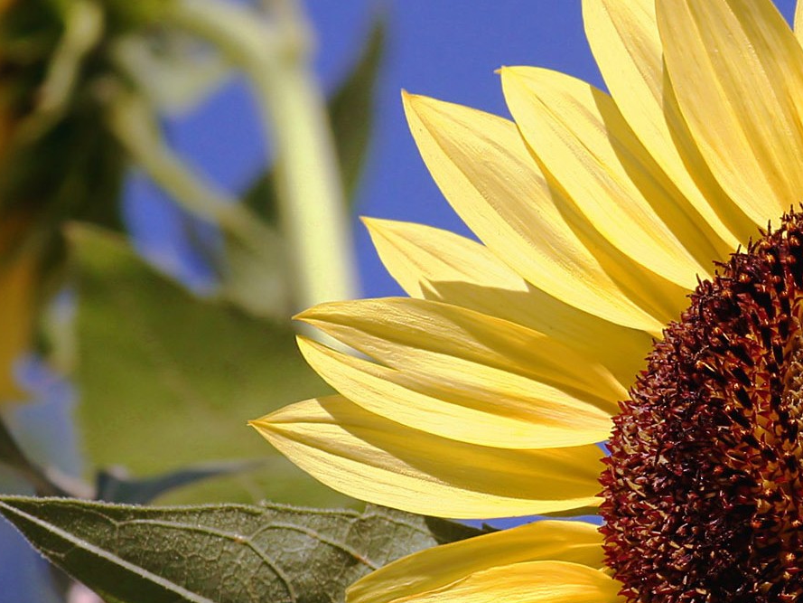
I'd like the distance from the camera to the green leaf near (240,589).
25.3 cm
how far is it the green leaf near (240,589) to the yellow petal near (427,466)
2.7 cm
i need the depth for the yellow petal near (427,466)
26.8 cm
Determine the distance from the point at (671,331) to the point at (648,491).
1.9 cm
